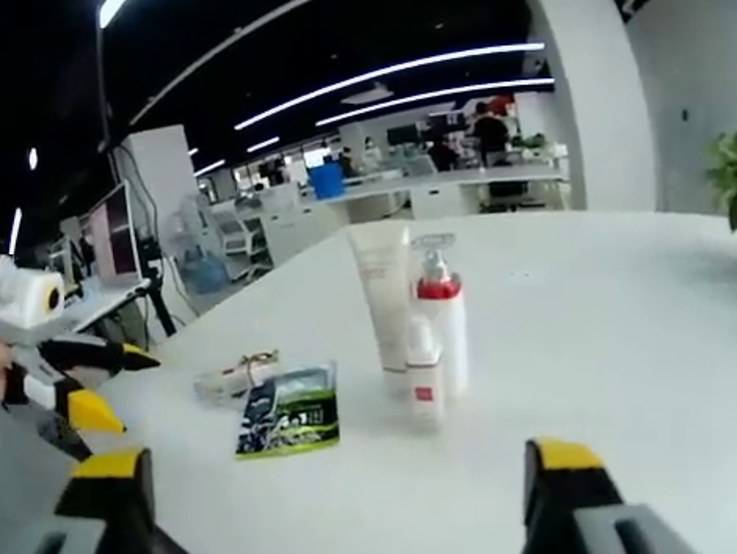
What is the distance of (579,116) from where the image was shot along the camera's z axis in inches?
74.30

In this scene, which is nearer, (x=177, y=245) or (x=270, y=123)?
(x=177, y=245)

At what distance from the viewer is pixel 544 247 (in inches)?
26.65

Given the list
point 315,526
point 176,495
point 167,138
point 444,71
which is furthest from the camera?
point 444,71

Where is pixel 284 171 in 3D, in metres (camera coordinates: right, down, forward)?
(-1.348, -1.754, 5.107)

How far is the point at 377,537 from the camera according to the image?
18.3 cm

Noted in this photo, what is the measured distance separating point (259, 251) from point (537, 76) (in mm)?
5457

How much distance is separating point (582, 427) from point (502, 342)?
16.9 centimetres

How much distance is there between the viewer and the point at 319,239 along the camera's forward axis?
2989 mm

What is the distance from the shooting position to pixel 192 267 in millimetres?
3495

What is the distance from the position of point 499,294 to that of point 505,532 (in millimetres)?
397

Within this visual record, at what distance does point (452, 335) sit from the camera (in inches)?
11.17

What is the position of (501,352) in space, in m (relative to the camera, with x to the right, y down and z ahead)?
(0.162, 0.088, 0.369)

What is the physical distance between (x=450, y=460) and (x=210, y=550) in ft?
0.718

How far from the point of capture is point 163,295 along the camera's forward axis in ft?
6.153

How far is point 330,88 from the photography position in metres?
4.466

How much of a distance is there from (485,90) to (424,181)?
3.738 meters

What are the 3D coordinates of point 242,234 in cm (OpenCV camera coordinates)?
(-137.3, -48.3, 340.2)

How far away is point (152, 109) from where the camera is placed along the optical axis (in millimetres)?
3416

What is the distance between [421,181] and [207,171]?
4.207m

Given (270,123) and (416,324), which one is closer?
(416,324)

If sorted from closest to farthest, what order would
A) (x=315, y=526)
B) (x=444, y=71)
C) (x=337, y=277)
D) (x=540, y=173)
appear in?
1. (x=315, y=526)
2. (x=337, y=277)
3. (x=540, y=173)
4. (x=444, y=71)

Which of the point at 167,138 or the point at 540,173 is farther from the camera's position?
the point at 167,138
